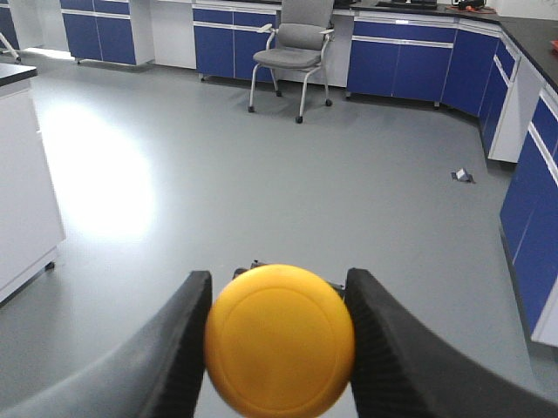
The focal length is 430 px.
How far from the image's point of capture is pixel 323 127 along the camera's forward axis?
10.676ft

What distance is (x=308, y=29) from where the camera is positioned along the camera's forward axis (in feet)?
11.47

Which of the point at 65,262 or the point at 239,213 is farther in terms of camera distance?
the point at 239,213

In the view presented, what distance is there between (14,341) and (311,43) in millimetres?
2921

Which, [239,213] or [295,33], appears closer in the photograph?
[239,213]

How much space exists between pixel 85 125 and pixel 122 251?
1672 mm

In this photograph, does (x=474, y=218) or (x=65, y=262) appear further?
(x=474, y=218)

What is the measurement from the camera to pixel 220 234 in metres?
2.00

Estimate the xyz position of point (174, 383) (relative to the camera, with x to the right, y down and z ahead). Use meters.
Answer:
(-0.018, 0.033, 0.076)

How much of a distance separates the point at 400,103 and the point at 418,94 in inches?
7.54

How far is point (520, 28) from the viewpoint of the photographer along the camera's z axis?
273.7 centimetres

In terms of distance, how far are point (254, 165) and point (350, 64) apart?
1.60 m

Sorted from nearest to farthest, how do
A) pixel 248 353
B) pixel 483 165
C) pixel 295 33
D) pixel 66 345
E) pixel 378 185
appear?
pixel 248 353
pixel 66 345
pixel 378 185
pixel 483 165
pixel 295 33

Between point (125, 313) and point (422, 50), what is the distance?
3.02 meters

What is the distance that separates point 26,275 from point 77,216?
20.22 inches

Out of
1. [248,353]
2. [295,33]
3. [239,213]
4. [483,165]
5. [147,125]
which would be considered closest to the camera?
[248,353]

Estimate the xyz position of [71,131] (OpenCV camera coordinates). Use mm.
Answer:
(-1472, -456, 3097)

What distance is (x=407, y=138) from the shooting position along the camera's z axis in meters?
3.10

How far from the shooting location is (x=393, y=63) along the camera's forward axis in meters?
3.59

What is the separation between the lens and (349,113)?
354.3cm

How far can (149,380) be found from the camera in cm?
6.8

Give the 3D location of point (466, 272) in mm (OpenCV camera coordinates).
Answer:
(784, 323, 1813)

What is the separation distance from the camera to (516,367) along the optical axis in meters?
1.40
